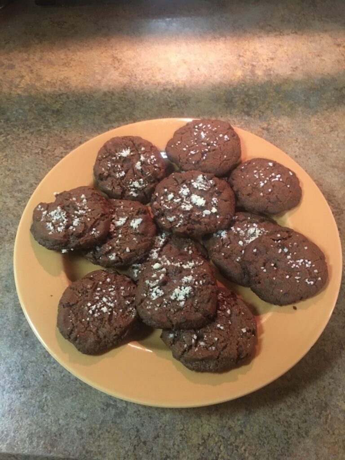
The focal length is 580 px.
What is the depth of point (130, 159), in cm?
49.5
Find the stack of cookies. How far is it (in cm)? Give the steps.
Position in the image: (180, 246)
Endpoints: (40, 244), (314, 244)
Size in pixels = 314 − 40 = 274 px
Physical size ≈ 22.3 cm
Distance from the camera = focal length × physical size / size in pixels = 580 × 22.3 / 274 = 47.2 cm
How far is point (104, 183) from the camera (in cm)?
49.4
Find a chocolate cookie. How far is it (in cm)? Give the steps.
Position in the image: (216, 338)
Endpoints: (178, 360), (253, 317)
Size in pixels = √((253 − 178)² + (360 − 317)²) = 86 px
Physical size ≈ 6.6 cm
Distance from the camera = focal length × physical size / size in pixels = 580 × 6.6 / 86 = 44.5 cm
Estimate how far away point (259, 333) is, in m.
0.458
